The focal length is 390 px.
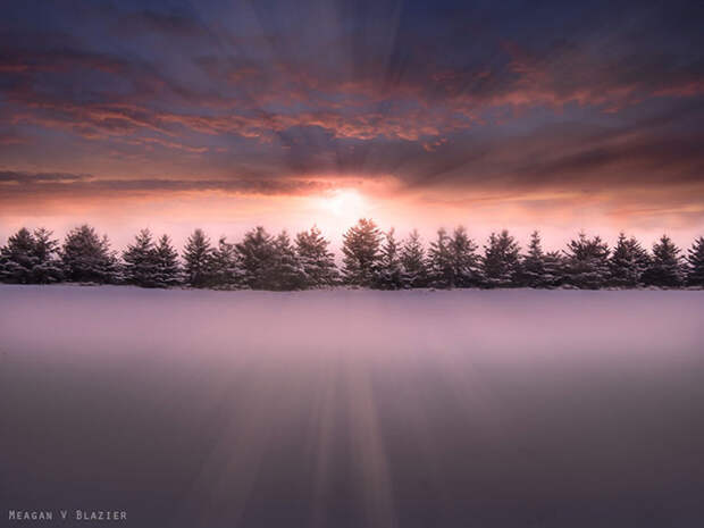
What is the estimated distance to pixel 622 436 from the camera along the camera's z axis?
419cm

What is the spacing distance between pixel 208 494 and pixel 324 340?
6.54 m

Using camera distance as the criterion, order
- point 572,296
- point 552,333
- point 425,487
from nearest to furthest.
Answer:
point 425,487, point 552,333, point 572,296

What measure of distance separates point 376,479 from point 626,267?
37259mm

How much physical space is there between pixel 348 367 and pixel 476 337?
4427 millimetres

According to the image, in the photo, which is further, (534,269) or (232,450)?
(534,269)

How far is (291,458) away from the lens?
3738 millimetres

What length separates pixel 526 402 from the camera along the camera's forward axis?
5.21 m

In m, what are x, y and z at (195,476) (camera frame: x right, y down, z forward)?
(-1.38, 1.87, 3.44)

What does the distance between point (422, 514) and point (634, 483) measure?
1.90m

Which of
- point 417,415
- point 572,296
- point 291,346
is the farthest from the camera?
point 572,296

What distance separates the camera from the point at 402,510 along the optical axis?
306 centimetres

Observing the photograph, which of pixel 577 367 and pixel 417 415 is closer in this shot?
pixel 417 415

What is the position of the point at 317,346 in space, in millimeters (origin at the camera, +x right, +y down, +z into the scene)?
(-789, 1889, 8883)

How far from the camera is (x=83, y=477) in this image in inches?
133

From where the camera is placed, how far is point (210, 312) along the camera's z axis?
1538 cm

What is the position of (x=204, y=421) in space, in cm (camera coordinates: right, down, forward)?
(-171, 184, 455)

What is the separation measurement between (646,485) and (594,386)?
9.27 feet

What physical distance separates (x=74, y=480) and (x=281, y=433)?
1.86 meters

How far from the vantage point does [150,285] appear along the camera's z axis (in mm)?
29266

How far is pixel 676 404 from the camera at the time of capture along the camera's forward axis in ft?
16.7

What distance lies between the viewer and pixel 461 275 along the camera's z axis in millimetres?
30797

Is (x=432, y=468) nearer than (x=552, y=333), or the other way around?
(x=432, y=468)
